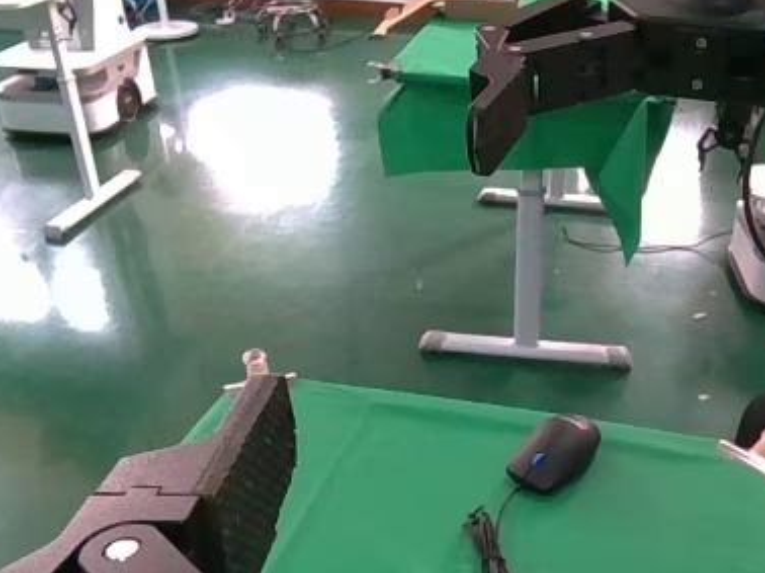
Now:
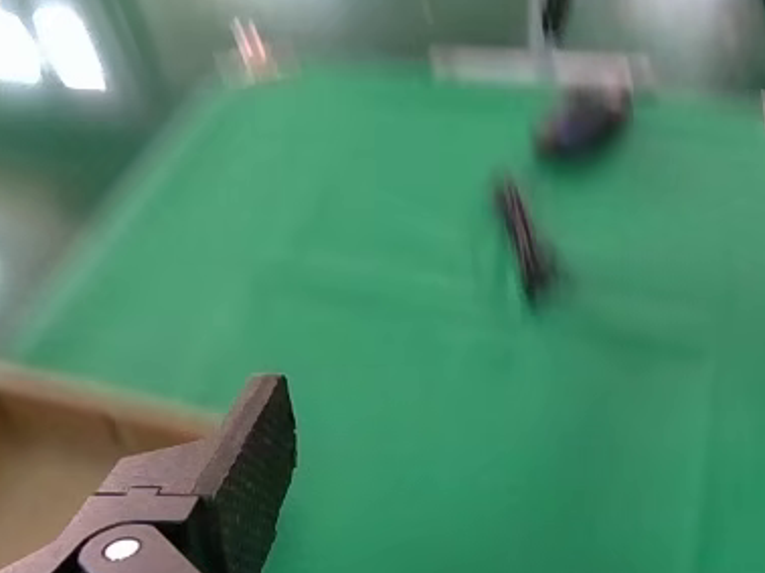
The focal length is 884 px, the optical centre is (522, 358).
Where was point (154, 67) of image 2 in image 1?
[159, 318]
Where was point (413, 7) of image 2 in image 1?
[404, 274]
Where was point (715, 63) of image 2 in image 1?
[681, 339]
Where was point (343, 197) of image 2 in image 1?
[330, 513]
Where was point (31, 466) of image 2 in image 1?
out of view
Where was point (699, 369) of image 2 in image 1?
out of view
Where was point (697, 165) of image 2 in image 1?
[656, 491]
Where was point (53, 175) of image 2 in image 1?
[45, 419]
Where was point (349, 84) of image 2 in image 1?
[344, 399]
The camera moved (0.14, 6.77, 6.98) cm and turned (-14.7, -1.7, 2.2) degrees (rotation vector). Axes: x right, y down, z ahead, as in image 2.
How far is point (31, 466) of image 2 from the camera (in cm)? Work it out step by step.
In image 1: out of view, so can't triangulate
Estimated depth ≈ 52.3 cm
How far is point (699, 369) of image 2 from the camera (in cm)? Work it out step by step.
In image 1: out of view, so can't triangulate
Estimated depth ≈ 57.7 cm
